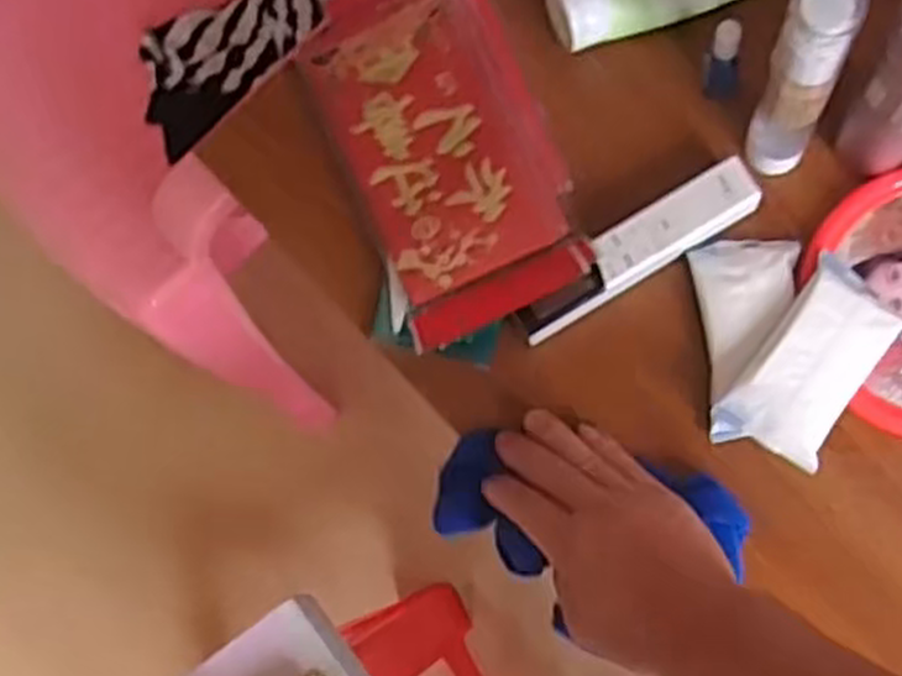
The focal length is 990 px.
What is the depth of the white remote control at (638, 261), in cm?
54.2
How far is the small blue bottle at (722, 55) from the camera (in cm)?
54.0
